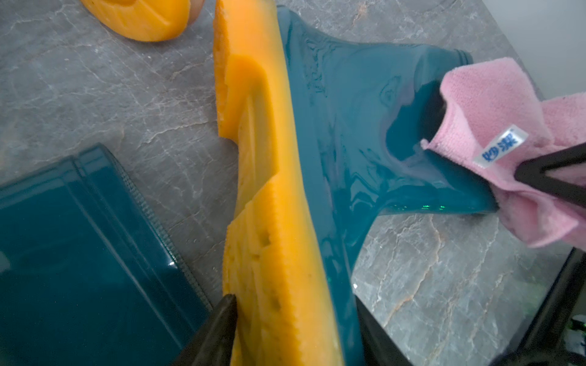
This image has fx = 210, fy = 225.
The side-to-side move that centers the gripper on the orange sole near (263, 189) is 1.0 centimeters to the left.
In the gripper's frame, the orange sole near (263, 189)'s up/down displacement from the approach line is 5.4 centimeters up.
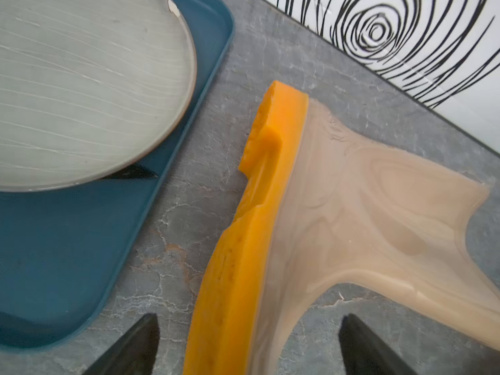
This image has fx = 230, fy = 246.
The side-to-side move that centers the gripper on the blue tray near (33, 255) is 13.9 centimeters to the left.
In the gripper's frame, the grey plate near (50, 86)'s up/down displacement from the approach line is 7.8 centimeters up.
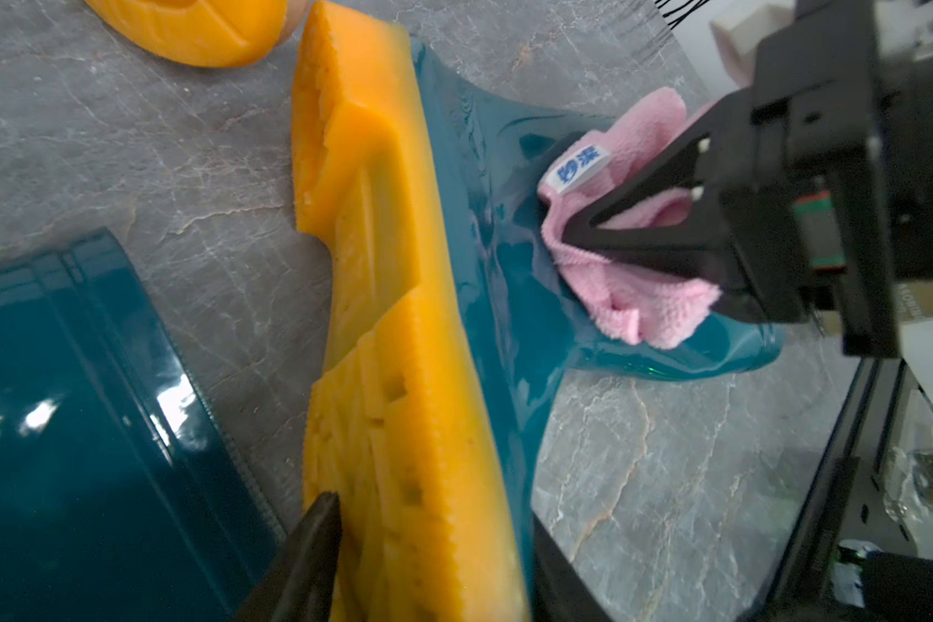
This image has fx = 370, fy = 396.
The side-to-side move that centers the gripper on the orange sole near (381, 281) is 1.0 centimeters to the left.
In the gripper's frame, the orange sole near (381, 281)'s up/down displacement from the approach line is 4.8 centimeters up.
